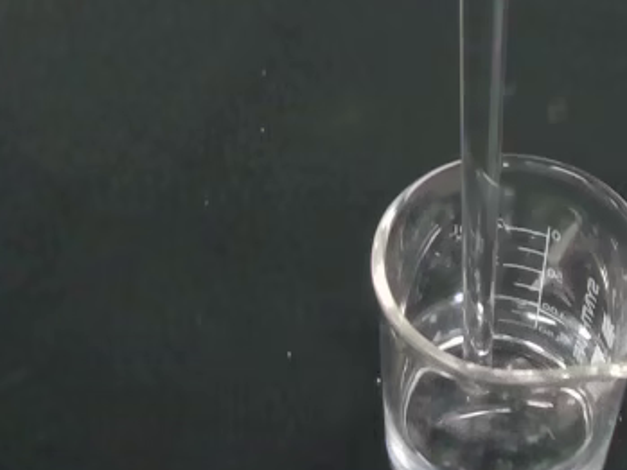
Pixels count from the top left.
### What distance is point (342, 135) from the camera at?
42.2 cm

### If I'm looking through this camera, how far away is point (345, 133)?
42.3 cm

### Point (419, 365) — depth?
26.2 cm

